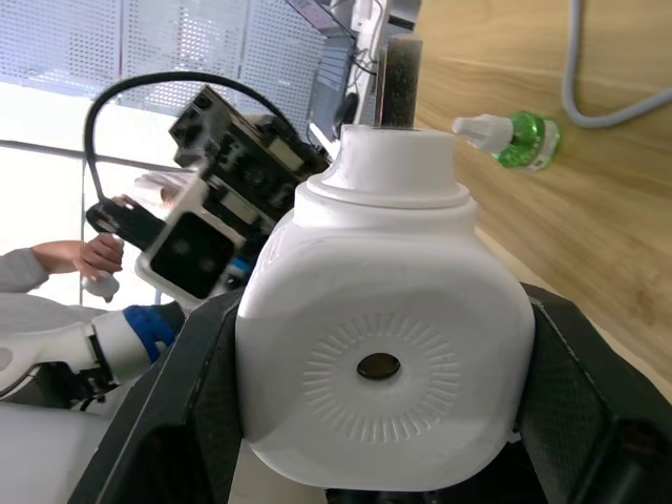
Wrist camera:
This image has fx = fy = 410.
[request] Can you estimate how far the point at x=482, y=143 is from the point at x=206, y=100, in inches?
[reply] ~8.5 in
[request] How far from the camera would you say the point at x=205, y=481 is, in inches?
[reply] 2.5 in, roughly.
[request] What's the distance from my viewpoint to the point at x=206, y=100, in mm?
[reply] The depth is 212 mm.
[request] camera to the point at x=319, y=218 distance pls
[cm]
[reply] 7.7 cm.
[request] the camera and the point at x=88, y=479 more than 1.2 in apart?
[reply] Yep
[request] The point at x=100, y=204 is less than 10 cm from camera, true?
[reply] Nope
